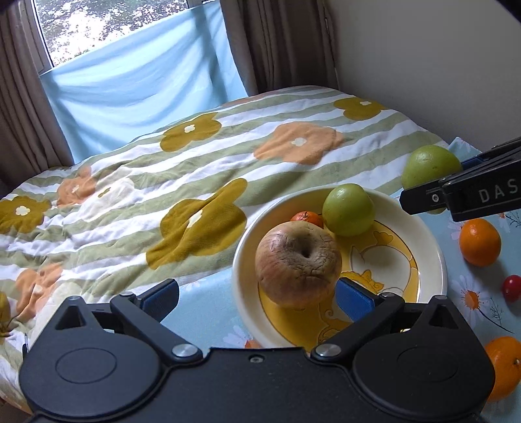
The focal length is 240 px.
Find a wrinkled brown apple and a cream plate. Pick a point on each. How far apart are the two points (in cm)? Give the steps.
Wrinkled brown apple: pixel (297, 257), depth ≈ 17.5 cm
Cream plate: pixel (399, 256), depth ≈ 21.8 cm
Gap in the image plane ≈ 11.7 cm
Depth gap = 21.8 - 17.5 = 4.3 cm
Straight-line distance = √(gap in the image plane² + depth gap²) = √(11.7² + 4.3²) = 12.5 cm
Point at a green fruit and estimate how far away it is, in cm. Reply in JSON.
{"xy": [348, 209], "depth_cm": 22.1}
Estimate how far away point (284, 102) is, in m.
0.962
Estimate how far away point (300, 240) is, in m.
0.187
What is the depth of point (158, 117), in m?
1.236
